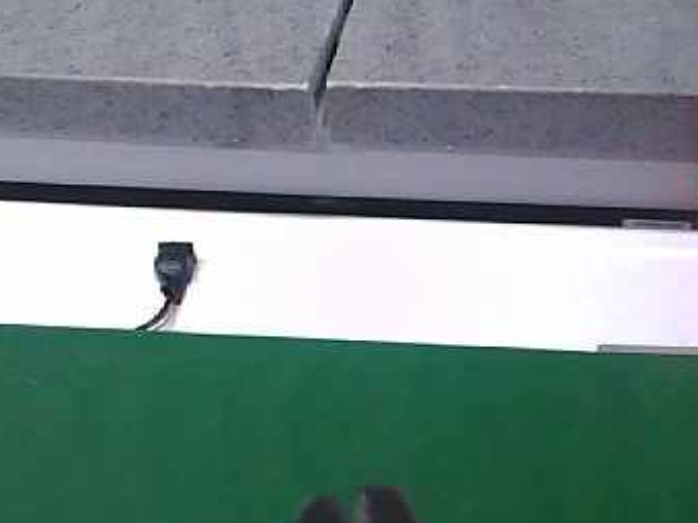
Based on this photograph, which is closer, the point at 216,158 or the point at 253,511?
the point at 253,511

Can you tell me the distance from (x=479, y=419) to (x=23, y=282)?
0.310 meters

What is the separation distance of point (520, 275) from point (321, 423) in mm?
206

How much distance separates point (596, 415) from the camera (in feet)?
1.302

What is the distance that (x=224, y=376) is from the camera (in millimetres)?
424

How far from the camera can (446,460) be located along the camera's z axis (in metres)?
0.385

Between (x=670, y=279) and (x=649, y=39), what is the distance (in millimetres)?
133

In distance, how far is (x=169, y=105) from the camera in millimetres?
572

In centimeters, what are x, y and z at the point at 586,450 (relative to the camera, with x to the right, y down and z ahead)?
(9.1, 7.2, 38.5)

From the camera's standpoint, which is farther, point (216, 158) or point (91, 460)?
point (216, 158)

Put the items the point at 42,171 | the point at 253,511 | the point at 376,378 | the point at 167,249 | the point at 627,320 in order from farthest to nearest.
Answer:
the point at 42,171 > the point at 167,249 > the point at 627,320 > the point at 376,378 > the point at 253,511

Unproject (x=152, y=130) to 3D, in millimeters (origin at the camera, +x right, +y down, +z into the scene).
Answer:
(-113, -75, 585)

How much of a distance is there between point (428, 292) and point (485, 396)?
0.160 metres

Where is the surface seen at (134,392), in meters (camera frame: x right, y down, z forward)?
(-0.090, 0.055, 0.420)

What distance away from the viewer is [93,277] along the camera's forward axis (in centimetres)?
58.7

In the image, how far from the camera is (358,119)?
56.2 cm

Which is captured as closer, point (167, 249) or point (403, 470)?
point (403, 470)

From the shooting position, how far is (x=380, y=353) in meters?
0.429

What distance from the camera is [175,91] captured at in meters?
0.564

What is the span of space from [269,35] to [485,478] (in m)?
0.321

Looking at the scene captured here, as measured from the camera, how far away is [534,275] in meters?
0.567

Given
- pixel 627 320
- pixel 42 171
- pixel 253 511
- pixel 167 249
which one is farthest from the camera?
pixel 42 171

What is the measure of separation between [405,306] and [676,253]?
157 millimetres
